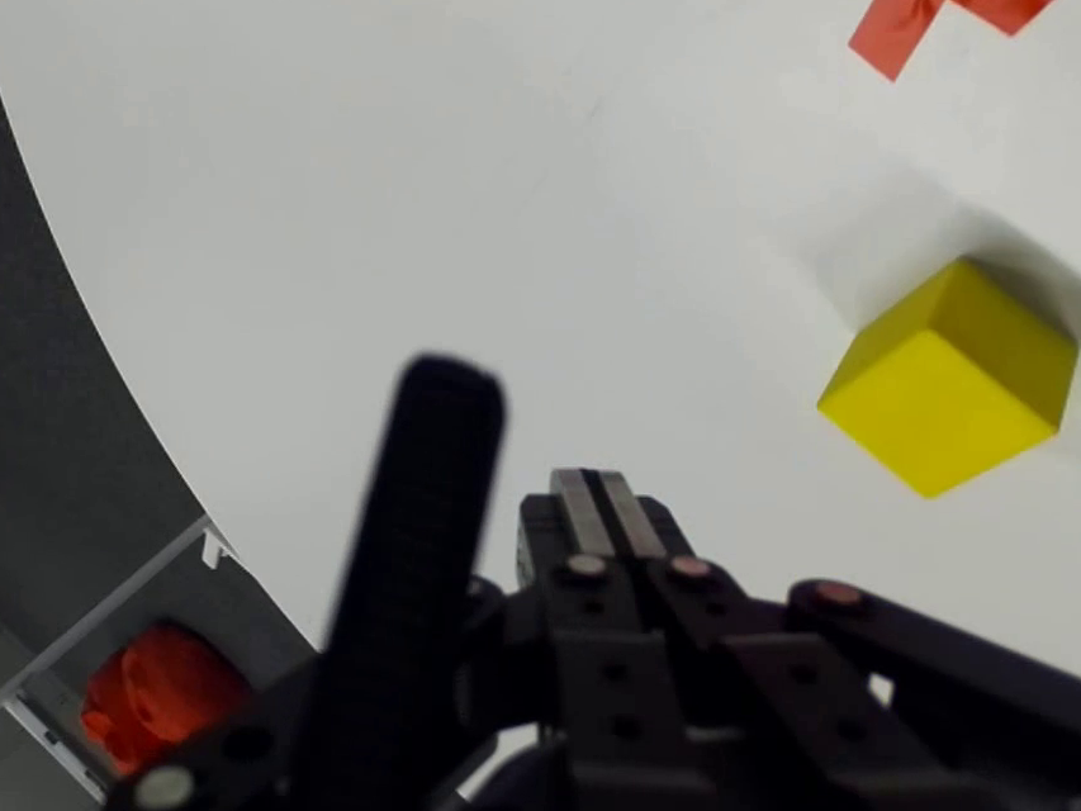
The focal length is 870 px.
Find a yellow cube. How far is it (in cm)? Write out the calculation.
Position in the image: (946, 383)
Endpoints: (887, 468), (1022, 306)
Size in pixels = √((1022 - 887)² + (468 - 306)²) = 211 px
Physical size ≈ 6.7 cm
Depth = focal length · physical size / size in pixels = 870 · 6.7 / 211 = 27.6 cm
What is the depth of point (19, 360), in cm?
281.5
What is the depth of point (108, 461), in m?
2.86
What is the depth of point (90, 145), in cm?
56.4
